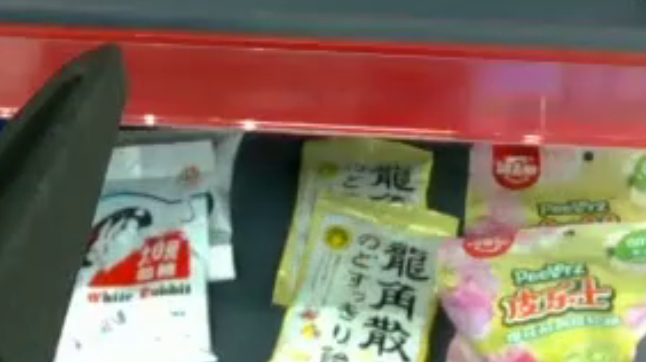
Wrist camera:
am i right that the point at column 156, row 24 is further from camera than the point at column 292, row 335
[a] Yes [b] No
b
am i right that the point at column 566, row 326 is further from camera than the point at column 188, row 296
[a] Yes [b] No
b
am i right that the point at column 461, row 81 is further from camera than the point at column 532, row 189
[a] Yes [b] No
b
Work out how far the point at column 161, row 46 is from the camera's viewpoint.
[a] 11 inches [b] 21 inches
a
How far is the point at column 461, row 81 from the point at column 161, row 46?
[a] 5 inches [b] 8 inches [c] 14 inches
a
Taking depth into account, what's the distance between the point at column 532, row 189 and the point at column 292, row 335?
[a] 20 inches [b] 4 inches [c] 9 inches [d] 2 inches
c
